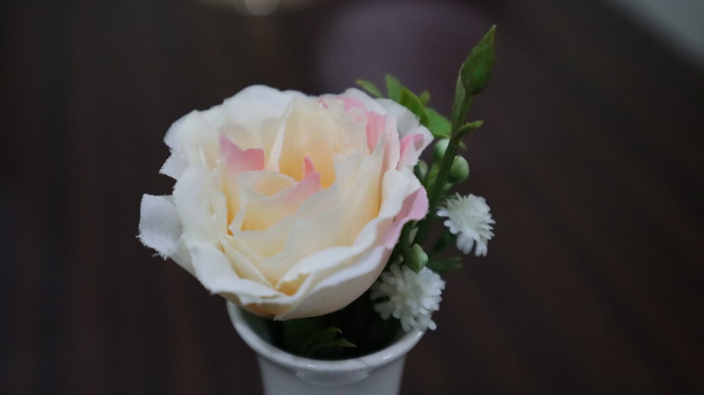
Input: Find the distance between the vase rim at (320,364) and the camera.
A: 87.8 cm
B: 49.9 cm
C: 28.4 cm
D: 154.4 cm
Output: C
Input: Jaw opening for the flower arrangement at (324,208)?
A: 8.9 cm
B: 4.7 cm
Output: A
